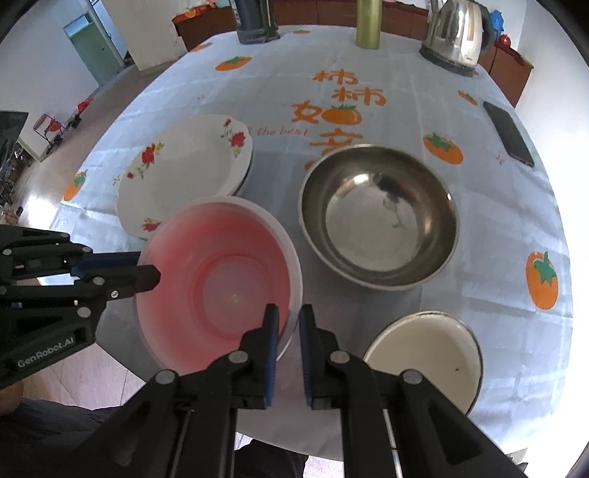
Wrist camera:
What depth does the camera see the spot at 377,170 at? Report lengths in centimeters. Digits only.

20.1

What's the camera's distance to the spot at 111,113? Report lengths in centimeters. Digits only.

224.7

As seen in the photo, which lies farther from the camera: the spot at 241,314 or the spot at 243,155?

spot at 243,155

Say which is nearer to the lens: the spot at 125,379 or the spot at 161,311.

spot at 161,311

Find the distance between the spot at 161,311 and the spot at 241,314. Report lengths in centimeters. Digits only.

5.8

